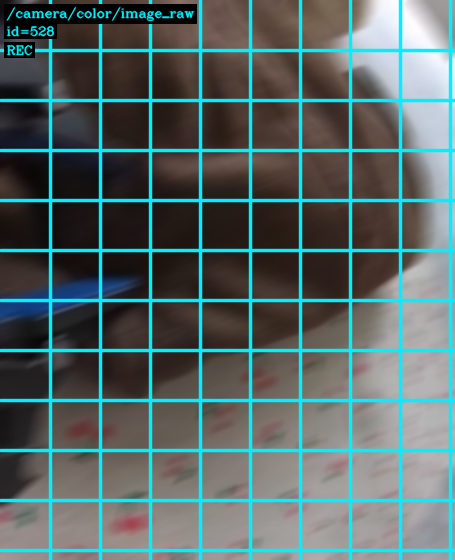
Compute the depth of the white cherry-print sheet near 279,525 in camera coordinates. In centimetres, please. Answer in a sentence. I'd estimate 16.1cm.
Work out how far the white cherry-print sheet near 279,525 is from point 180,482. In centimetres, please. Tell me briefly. Looks like 7.0cm.
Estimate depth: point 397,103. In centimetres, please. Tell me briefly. Maybe 38.1cm.
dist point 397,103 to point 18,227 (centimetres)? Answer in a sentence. They're about 44.1cm apart.
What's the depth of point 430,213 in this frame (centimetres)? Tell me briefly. 35.4cm.
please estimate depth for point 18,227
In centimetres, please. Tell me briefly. Somewhere near 9.9cm.
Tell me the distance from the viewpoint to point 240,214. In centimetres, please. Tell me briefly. Around 13.1cm.
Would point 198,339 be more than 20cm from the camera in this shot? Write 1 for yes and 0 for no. 0
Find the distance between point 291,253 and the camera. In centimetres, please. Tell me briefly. 14.3cm or so.
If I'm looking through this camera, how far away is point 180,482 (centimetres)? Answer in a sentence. I'd say 13.5cm.
